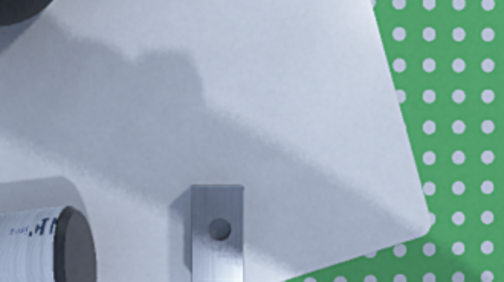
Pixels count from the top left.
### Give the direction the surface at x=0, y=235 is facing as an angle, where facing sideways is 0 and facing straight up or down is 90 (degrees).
43

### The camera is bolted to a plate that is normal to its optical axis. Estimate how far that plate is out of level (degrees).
9

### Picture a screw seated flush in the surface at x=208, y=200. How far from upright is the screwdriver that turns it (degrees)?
0

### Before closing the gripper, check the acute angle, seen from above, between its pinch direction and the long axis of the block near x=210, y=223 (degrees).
89

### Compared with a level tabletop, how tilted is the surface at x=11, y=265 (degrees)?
17

